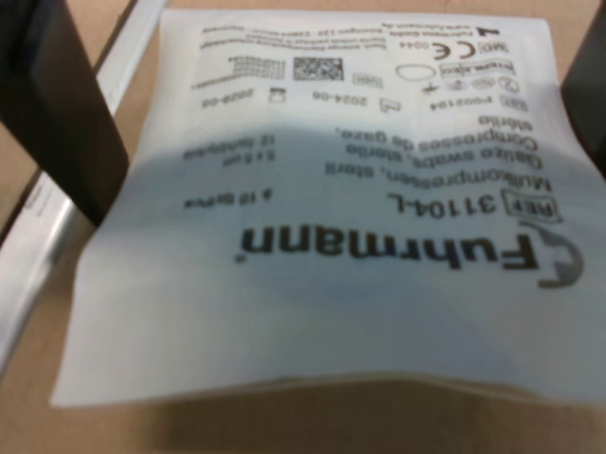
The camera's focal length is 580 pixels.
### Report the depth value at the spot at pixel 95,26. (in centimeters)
14.7 cm

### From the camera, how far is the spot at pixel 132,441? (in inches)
3.5 in

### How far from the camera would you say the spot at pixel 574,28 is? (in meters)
0.155 m

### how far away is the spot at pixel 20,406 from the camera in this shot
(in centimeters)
9.1 cm

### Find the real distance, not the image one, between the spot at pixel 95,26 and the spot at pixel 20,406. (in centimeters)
9.5 cm

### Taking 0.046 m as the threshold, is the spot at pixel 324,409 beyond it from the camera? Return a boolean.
true

